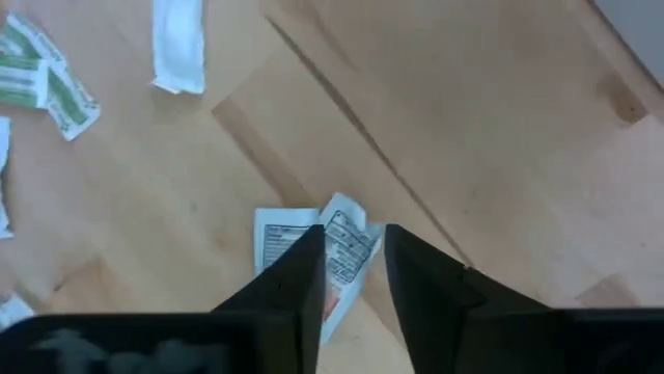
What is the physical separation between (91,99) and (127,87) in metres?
0.019

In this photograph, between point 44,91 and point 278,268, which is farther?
point 44,91

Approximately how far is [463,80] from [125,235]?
0.534 ft

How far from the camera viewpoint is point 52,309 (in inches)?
6.59

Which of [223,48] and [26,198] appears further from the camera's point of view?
[26,198]

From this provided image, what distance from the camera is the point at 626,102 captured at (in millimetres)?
125

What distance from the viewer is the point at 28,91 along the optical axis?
0.156m

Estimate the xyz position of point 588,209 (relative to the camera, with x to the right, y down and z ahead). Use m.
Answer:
(0.101, 0.009, 0.131)

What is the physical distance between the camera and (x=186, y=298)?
0.516 feet

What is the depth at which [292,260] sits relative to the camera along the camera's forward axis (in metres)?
0.079

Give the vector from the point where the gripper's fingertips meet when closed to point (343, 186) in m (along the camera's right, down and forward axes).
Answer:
(-0.005, -0.018, 0.033)

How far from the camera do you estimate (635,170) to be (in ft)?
0.417

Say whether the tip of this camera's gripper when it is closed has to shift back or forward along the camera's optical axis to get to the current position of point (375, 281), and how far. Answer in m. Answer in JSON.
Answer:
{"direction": "forward", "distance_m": 0.036}

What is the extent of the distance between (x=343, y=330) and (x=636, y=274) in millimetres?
119

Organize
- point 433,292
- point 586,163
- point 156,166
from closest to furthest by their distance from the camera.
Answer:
point 433,292, point 586,163, point 156,166

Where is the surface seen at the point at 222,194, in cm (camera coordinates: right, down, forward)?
(-4.7, 0.4, 14.9)

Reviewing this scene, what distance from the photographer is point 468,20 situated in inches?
5.03

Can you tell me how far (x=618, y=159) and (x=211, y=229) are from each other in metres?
0.167

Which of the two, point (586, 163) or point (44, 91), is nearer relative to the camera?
point (586, 163)

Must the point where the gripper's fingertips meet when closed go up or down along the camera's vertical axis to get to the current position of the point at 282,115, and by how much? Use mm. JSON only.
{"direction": "up", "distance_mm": 48}

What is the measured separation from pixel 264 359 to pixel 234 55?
0.132 metres

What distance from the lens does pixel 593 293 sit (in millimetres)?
135

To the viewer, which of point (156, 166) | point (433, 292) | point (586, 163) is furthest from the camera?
point (156, 166)

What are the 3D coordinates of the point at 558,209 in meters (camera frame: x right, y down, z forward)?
(0.090, 0.009, 0.132)

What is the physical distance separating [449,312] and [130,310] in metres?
0.158

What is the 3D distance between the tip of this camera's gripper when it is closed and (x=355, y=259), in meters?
0.038

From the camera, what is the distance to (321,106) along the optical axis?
0.139 metres
